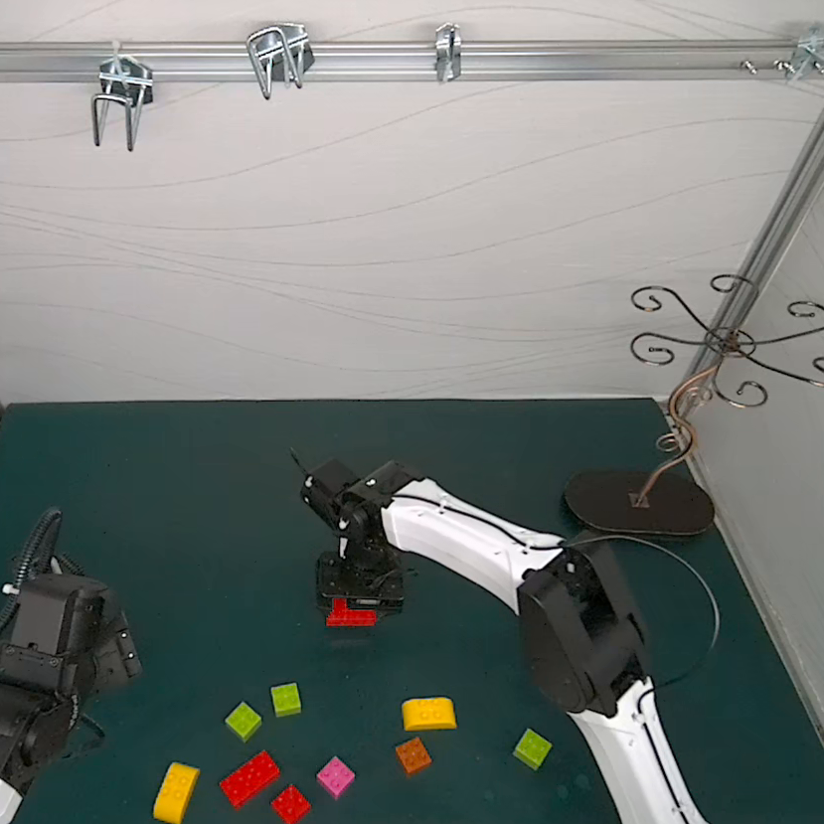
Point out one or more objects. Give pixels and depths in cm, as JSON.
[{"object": "orange lego brick", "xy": [413, 754], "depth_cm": 85.3}, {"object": "yellow curved lego brick", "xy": [418, 713], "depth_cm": 88.7}, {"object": "red small lego brick", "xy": [291, 805], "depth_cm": 81.3}, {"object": "yellow lego brick", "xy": [180, 780], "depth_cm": 83.2}, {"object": "black metal hook stand", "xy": [613, 500], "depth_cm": 110.0}, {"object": "red long lego brick", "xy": [246, 784], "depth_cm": 82.6}]
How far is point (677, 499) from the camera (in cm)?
109.6
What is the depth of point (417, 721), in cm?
88.5
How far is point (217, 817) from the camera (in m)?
0.818
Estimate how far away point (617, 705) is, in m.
0.603
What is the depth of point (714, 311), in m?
1.143
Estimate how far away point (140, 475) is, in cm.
113.7
